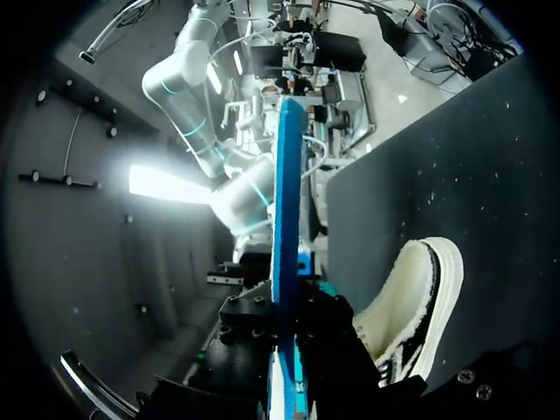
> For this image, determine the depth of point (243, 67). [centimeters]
Around 429.2 cm.
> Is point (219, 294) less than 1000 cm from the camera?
Yes.
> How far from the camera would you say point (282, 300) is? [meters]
0.080 m or so.
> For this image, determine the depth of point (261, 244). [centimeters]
That's 28.6 cm.
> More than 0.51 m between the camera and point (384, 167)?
No.
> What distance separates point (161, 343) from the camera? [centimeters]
Around 220.9 cm.
